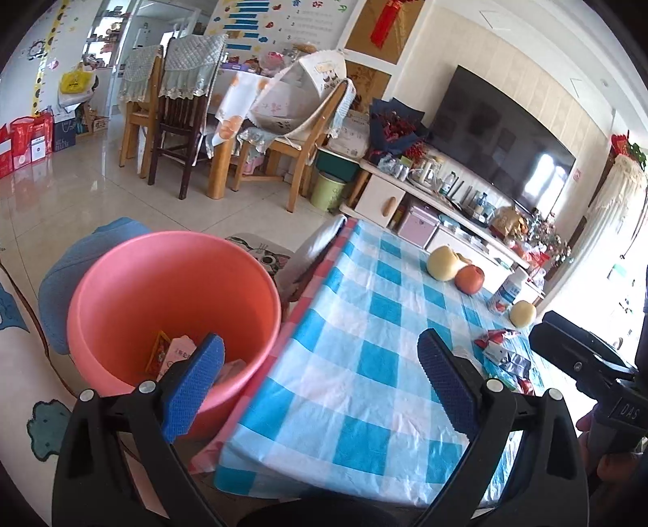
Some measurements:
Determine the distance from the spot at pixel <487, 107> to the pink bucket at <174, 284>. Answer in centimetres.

200 cm.

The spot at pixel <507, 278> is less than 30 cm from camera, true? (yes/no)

No.

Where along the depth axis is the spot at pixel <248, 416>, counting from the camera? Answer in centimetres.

18 cm.

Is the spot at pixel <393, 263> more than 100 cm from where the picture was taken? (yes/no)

No.

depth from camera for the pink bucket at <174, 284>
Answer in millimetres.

286 mm.

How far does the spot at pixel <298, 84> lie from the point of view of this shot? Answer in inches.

45 in.

